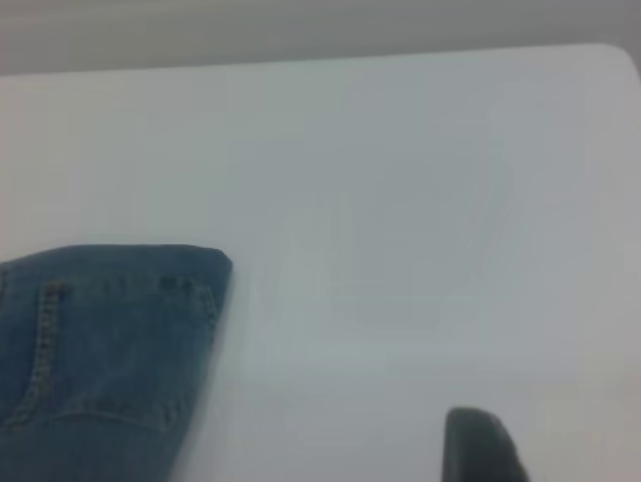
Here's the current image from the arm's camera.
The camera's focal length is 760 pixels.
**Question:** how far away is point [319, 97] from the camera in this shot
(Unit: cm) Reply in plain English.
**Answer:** The depth of point [319, 97] is 70.1 cm.

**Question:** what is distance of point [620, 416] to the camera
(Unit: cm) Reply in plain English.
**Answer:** From where the picture was taken, point [620, 416] is about 47.6 cm away.

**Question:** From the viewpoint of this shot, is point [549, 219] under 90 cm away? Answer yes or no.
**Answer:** yes

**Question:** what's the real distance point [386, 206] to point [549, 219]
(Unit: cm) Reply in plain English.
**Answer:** Going straight from point [386, 206] to point [549, 219] covers 12.4 cm.

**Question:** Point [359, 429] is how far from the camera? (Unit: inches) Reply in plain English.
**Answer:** Point [359, 429] appears at a camera distance of 18.8 in.

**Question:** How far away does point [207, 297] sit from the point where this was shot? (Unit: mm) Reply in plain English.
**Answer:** The estimated depth of point [207, 297] from the camera is 540 mm.

